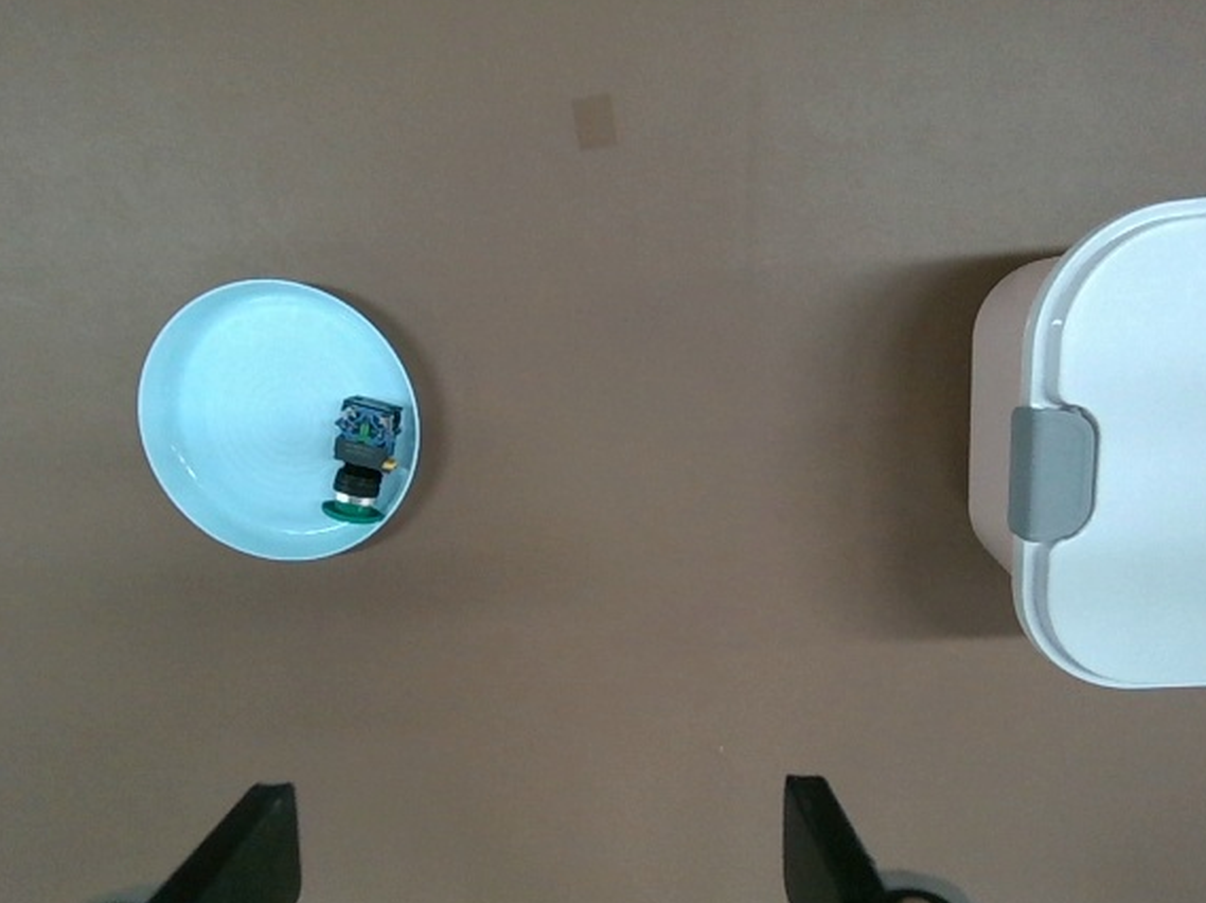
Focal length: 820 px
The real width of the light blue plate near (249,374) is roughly 0.186 m.
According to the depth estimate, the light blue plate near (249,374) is 0.546 m from the camera.
